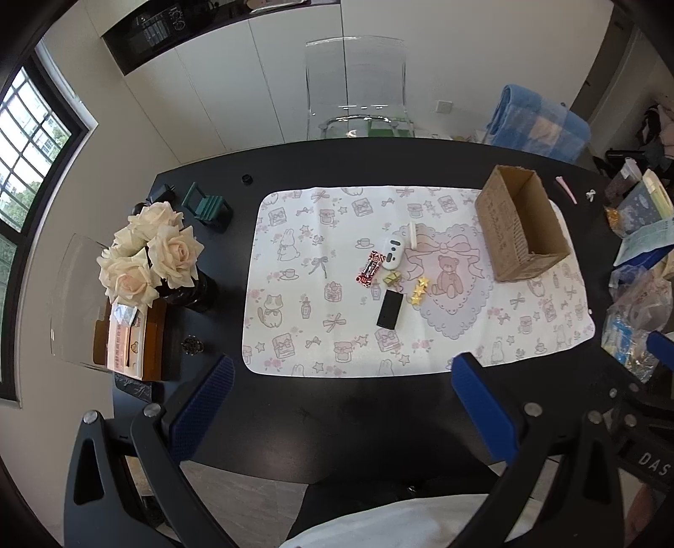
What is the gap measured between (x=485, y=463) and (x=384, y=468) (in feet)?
0.647

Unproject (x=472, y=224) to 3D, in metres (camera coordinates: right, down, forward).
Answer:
(0.281, -0.118, 0.503)

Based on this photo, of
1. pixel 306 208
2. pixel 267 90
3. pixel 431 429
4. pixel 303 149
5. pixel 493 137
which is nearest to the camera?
pixel 431 429

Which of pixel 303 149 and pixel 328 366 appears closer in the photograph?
pixel 328 366

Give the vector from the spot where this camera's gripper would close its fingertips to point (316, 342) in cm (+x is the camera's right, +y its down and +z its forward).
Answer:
(-4.6, 7.7, 31.4)

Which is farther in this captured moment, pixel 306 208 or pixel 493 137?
pixel 493 137

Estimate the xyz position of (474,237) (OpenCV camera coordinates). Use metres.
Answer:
(0.276, -0.087, 0.492)

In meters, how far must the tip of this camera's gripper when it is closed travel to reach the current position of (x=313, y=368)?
0.327

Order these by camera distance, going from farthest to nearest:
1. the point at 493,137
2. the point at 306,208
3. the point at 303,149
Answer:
the point at 493,137 > the point at 303,149 > the point at 306,208

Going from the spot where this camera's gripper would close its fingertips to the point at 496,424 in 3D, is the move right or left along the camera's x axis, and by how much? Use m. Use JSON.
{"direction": "right", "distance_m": 0.051}

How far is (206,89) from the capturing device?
100.5cm

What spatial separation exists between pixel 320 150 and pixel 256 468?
72.0 centimetres

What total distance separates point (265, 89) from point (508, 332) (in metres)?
1.495

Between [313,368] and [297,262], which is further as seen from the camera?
[297,262]

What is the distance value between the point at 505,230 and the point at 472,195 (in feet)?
0.548

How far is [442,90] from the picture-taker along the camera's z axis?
1056mm

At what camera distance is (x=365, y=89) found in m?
1.105

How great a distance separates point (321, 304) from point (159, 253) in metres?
0.288

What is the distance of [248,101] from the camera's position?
1.144m

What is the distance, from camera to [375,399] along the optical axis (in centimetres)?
40.6

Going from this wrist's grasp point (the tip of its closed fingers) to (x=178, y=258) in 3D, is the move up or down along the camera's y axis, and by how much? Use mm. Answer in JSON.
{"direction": "up", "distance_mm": 62}

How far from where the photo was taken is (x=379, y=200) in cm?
53.3

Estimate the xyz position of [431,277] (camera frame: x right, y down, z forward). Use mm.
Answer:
(168, -3, 470)

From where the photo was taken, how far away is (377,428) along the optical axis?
0.388 metres

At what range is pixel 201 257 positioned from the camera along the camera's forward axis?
20.48 inches

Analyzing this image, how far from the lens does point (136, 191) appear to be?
1129mm

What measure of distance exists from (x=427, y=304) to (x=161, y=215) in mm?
463
